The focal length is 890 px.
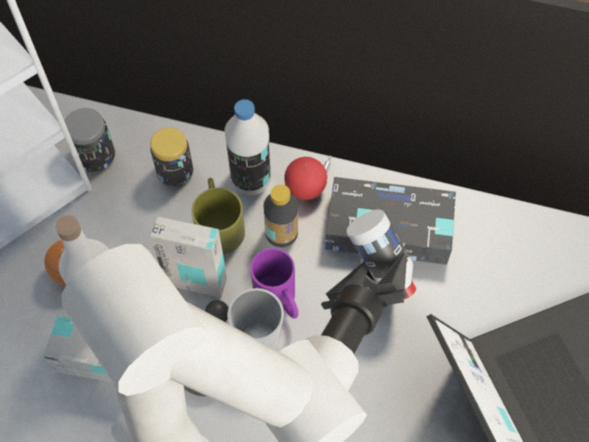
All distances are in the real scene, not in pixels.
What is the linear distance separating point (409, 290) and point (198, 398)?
0.406 meters

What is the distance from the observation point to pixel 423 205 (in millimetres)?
1450

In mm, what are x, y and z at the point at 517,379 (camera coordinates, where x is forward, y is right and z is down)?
(1355, 340, 241)

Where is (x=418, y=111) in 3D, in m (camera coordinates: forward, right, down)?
(1.864, 0.261, -0.230)

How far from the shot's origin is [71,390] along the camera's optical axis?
1.364 meters

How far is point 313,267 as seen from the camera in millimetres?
1460

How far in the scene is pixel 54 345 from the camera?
4.328ft

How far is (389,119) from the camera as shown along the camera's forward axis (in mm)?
1918

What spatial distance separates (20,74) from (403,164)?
104.8cm

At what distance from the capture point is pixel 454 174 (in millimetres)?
2032

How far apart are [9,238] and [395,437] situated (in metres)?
0.707

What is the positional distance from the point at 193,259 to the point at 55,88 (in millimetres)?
1039

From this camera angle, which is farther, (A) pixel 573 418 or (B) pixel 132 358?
(A) pixel 573 418

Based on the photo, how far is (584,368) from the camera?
1.363 meters

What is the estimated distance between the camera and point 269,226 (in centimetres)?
142.7

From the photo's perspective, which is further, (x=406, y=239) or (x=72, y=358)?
(x=406, y=239)

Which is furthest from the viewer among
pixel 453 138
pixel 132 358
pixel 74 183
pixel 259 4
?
pixel 453 138
